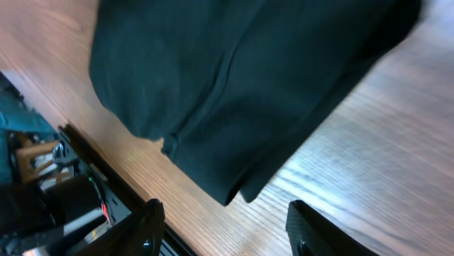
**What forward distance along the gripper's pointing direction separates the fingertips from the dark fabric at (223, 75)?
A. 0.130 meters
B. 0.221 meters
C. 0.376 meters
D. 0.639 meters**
A

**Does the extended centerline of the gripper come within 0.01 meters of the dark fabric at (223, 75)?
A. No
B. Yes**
A

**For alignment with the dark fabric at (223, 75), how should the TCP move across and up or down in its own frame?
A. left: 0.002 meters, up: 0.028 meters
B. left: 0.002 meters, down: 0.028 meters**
A

